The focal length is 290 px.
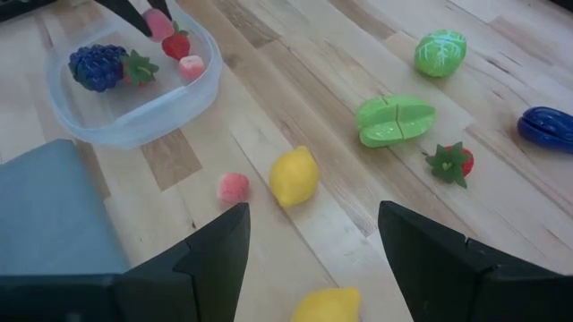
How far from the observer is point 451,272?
0.216 feet

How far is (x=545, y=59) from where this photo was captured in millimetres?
335

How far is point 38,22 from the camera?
0.425 m

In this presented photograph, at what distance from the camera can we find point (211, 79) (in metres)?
0.295

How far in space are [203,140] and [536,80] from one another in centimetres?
37.2

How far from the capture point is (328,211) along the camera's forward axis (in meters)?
0.265

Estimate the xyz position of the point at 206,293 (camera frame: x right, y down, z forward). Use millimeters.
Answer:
(-18, 29, 64)

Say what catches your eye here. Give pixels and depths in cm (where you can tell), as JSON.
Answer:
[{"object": "eggplant", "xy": [546, 128], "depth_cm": 26.5}, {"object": "clear tupperware", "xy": [134, 98]}]

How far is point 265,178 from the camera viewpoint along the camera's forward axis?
28.4 cm

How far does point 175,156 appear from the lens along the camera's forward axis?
11.92 inches

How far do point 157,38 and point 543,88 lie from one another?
0.414 m

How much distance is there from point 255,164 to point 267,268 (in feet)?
0.332

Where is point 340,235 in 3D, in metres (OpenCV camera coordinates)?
(0.046, 0.064, 0.254)

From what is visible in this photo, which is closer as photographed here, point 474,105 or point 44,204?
point 44,204

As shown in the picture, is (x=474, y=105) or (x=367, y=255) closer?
(x=367, y=255)

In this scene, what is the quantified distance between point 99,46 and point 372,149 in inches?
12.62

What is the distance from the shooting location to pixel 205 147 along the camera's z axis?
1.002 feet
